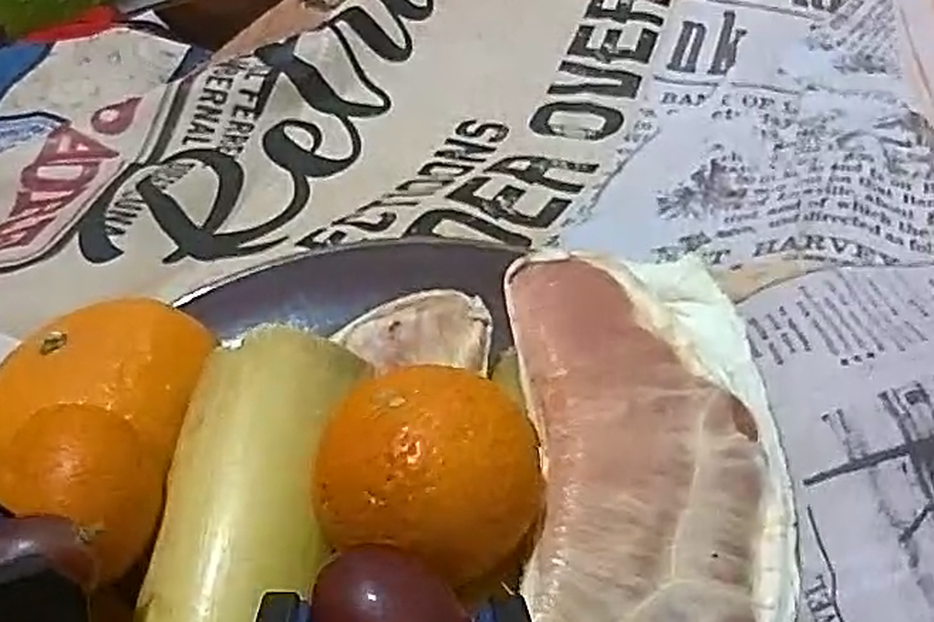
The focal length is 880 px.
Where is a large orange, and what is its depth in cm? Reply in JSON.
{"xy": [427, 460], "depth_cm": 13.1}
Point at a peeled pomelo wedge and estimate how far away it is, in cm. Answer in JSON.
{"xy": [657, 582], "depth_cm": 13.3}
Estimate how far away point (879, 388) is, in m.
0.184
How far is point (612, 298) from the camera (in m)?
0.167
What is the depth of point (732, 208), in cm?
28.2
